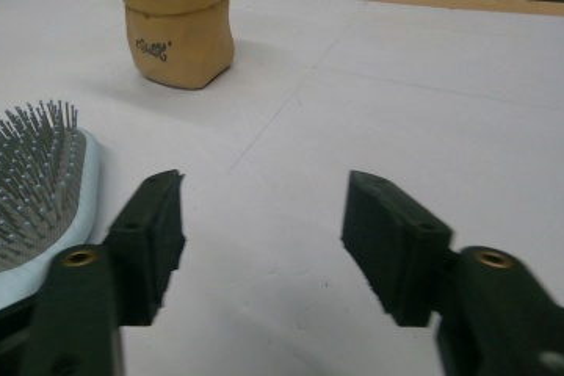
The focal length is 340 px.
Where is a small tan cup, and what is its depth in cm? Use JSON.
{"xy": [177, 28], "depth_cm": 23.9}
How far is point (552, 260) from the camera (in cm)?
15.1
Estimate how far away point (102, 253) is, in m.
0.070
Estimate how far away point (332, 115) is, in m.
0.235
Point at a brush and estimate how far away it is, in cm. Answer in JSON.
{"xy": [11, 199], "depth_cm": 15.7}
